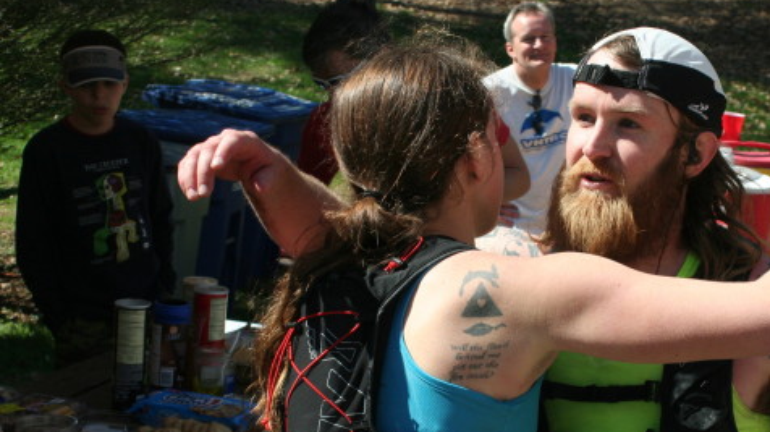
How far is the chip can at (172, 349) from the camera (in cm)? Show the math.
Edges: (171, 299), (165, 389)
Real size across the view ≈ 26.8 cm
Apparent size = sqrt((171 - 165)^2 + (389 - 299)^2) = 90 px
Focal length ≈ 1200 px
Distance from the camera = focal length * real size / apparent size = 1200 * 26.8 / 90 = 357.3 cm
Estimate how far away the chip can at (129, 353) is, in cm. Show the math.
Edges: (131, 298), (128, 407)
Real size across the view ≈ 31.2 cm
Apparent size = sqrt((131 - 128)^2 + (407 - 298)^2) = 109 px
Distance from the camera = focal length * real size / apparent size = 1200 * 31.2 / 109 = 343.5 cm
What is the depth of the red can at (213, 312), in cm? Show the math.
Edges: (211, 285), (208, 346)
Real size across the view ≈ 18.2 cm
Apparent size = sqrt((211 - 208)^2 + (346 - 285)^2) = 61 px
Distance from the camera = focal length * real size / apparent size = 1200 * 18.2 / 61 = 358.0 cm
